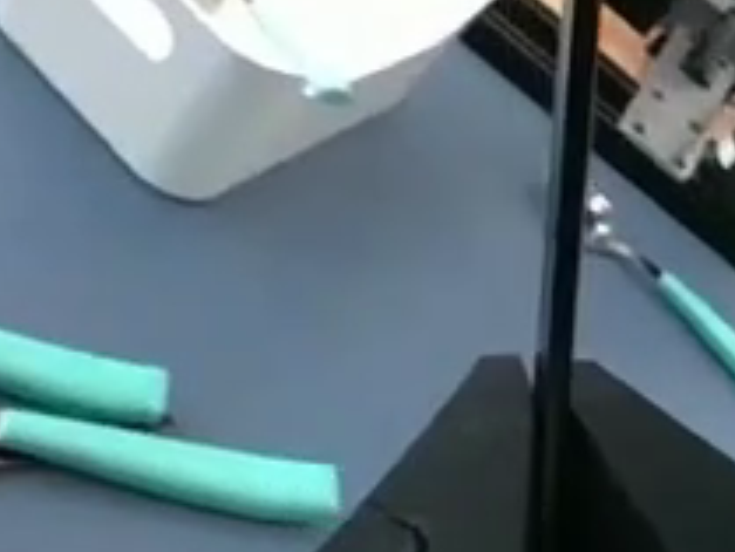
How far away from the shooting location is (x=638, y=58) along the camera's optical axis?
0.716 metres

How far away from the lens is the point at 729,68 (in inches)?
27.16

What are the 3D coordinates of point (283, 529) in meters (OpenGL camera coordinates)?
(-0.026, -0.081, -0.376)

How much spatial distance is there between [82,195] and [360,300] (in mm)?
116

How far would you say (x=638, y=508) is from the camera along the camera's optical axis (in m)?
0.075

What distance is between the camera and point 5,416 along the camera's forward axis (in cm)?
33.9

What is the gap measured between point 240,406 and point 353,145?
0.549ft

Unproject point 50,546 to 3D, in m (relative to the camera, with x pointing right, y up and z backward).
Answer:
(-0.089, -0.076, -0.333)

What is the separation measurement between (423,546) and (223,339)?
34.8 cm

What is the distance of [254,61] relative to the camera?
0.389 metres

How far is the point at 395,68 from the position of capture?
483 mm

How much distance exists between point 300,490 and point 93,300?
96 millimetres

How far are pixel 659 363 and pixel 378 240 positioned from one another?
154mm

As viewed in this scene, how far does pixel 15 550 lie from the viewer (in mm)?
327

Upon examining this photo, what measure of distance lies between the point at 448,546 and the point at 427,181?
1.550 ft

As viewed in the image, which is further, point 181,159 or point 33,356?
point 181,159

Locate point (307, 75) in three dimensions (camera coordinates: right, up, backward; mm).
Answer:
(-21, 72, -408)

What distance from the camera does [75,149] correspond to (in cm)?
43.4

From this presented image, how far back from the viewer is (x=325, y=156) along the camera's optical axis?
0.509 m
